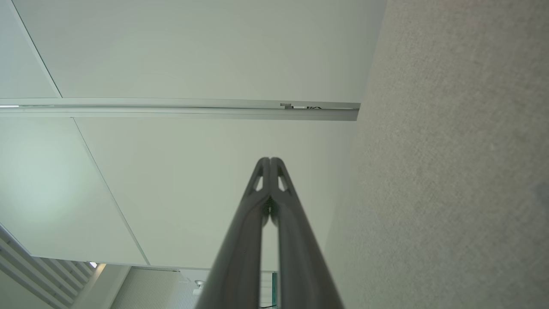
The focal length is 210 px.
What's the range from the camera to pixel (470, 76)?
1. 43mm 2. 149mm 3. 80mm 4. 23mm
2
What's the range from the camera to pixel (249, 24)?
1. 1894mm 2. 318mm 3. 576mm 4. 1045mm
3
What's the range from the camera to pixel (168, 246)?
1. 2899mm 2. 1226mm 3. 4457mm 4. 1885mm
2
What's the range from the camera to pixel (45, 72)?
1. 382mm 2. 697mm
2
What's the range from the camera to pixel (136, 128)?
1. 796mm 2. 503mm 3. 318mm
1
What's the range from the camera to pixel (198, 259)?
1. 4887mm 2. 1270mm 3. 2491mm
2
